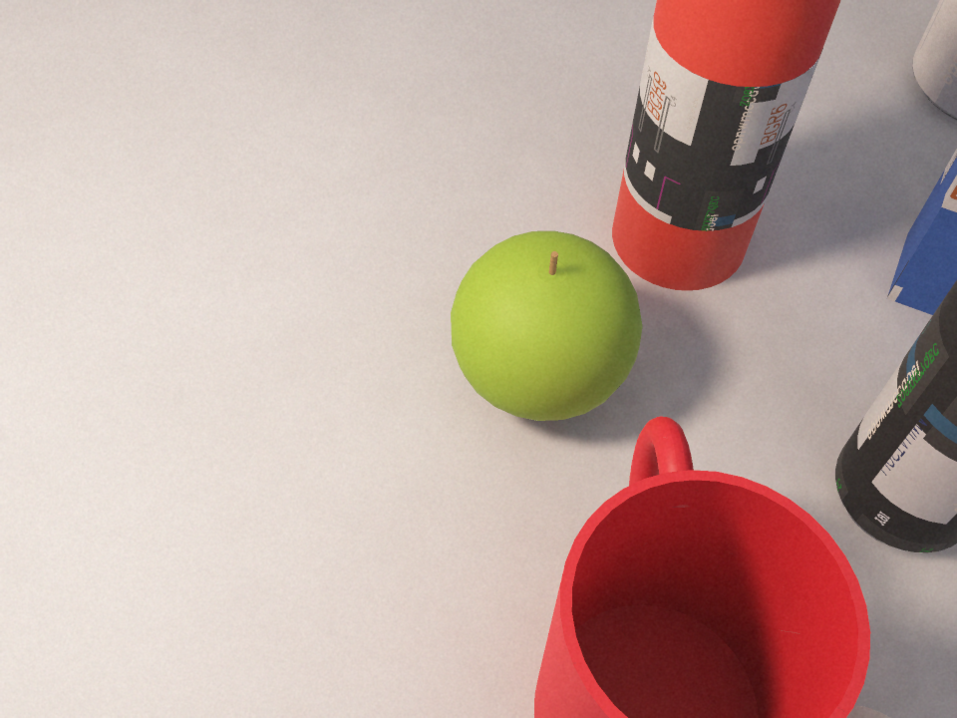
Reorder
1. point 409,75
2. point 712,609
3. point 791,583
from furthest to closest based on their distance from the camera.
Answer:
1. point 409,75
2. point 712,609
3. point 791,583

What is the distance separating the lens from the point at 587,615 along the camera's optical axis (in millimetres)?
351

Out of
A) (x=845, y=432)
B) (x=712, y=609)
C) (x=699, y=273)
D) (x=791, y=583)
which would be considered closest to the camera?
(x=791, y=583)

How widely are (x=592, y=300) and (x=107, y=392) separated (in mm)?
198

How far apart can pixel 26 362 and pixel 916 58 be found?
440 mm

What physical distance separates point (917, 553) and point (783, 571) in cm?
11.2

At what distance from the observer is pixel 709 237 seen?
41.1 centimetres

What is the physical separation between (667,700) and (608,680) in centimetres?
2.0

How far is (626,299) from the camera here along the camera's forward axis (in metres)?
0.368

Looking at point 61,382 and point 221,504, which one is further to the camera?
point 61,382

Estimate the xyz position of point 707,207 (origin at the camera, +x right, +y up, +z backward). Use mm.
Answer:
(89, 59, -395)

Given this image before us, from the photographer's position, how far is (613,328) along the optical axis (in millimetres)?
360

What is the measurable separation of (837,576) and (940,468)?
0.083m

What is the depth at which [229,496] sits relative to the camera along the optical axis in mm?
384

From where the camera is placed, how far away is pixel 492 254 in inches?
14.73

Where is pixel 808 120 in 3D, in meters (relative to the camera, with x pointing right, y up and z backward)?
(0.161, 0.117, -0.498)

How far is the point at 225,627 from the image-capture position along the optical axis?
1.172ft

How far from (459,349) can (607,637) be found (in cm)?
11.5

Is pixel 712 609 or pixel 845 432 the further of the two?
pixel 845 432

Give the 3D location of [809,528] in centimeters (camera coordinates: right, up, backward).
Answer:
(8.7, -4.5, -26.9)

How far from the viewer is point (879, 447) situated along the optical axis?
34.7cm

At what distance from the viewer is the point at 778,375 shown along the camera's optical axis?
1.371 ft

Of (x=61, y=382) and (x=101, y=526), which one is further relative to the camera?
(x=61, y=382)
